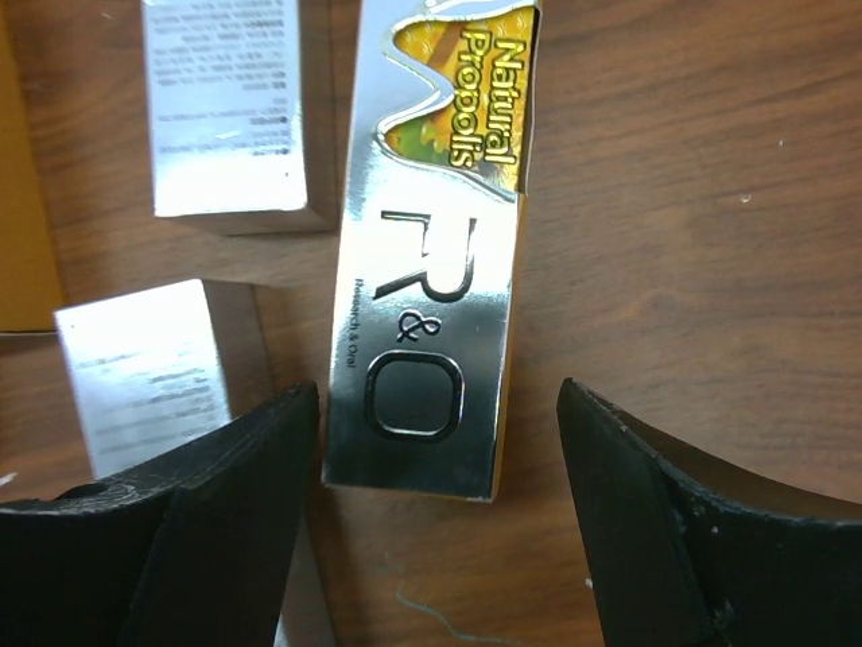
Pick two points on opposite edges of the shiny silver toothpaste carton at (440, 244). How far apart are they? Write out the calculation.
True size ~ 4.6 cm
Edges: (340, 235), (515, 251)
Apparent size = sqrt((515 - 340)**2 + (251 - 235)**2) = 176 px
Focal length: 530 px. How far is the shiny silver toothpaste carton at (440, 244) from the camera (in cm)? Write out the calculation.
Distance from the camera = focal length * true size / apparent size = 530 * 4.6 / 176 = 13.9 cm
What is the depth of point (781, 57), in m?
0.170
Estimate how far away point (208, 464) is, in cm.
8.9
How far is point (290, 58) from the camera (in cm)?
14.1
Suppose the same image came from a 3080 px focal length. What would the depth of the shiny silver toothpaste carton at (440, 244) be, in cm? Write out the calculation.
Distance from the camera = focal length * true size / apparent size = 3080 * 4.6 / 176 = 80.5 cm
